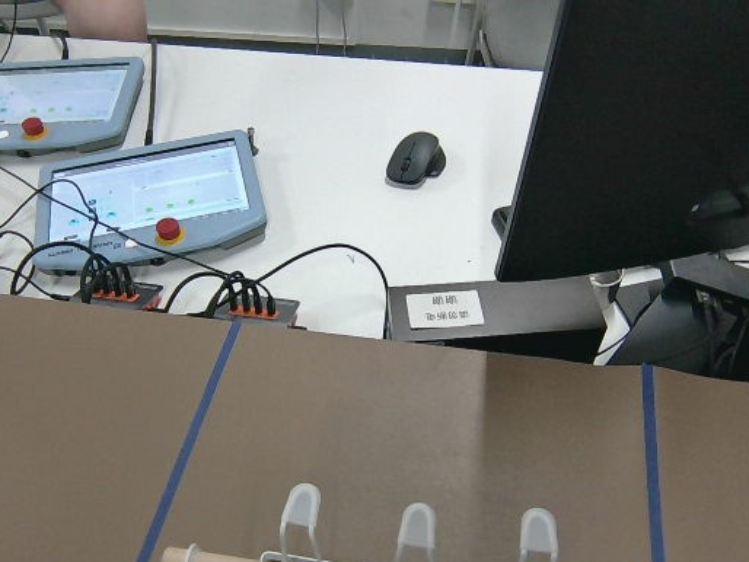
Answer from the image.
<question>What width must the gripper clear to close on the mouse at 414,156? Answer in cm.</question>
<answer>8.2 cm</answer>
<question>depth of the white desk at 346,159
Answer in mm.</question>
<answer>1006 mm</answer>
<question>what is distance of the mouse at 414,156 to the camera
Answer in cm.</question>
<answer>95.8 cm</answer>
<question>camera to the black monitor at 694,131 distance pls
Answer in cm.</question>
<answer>54.0 cm</answer>
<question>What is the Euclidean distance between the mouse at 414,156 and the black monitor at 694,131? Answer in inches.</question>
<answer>18.7 in</answer>
